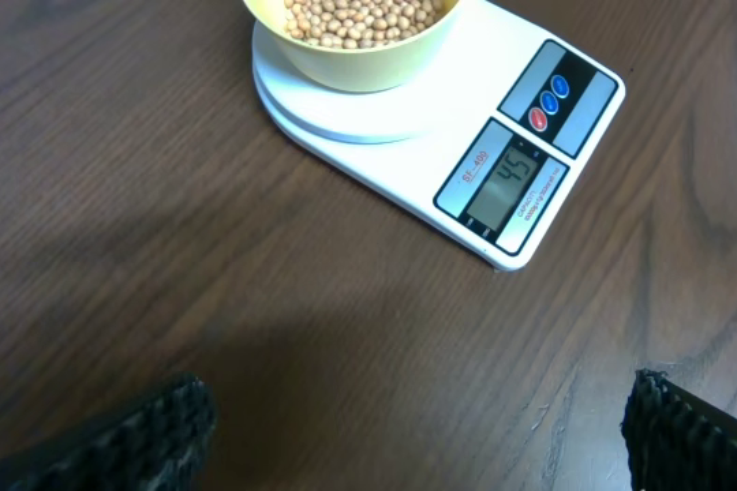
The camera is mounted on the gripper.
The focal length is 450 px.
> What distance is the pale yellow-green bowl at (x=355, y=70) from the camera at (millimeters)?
216
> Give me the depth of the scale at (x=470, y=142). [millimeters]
254
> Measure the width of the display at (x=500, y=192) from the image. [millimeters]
20
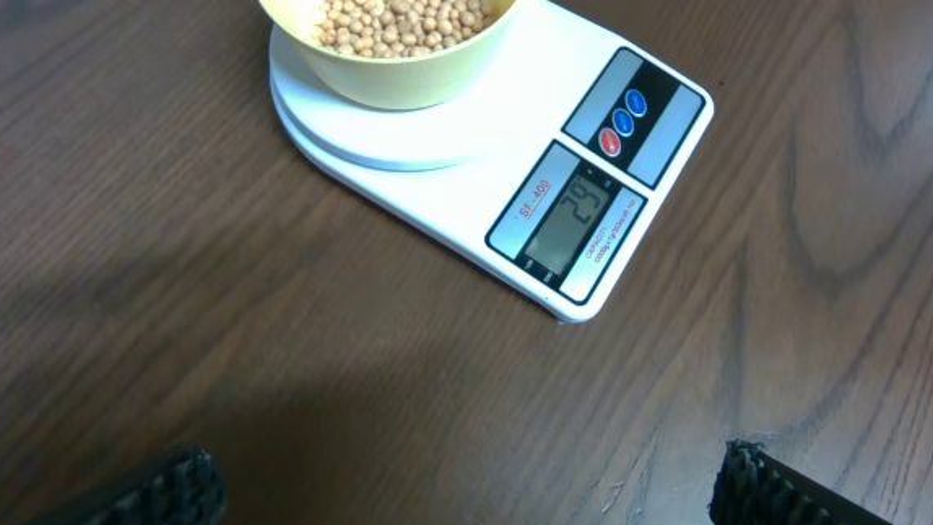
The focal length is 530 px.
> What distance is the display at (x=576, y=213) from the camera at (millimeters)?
251
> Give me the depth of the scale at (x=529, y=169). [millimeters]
255
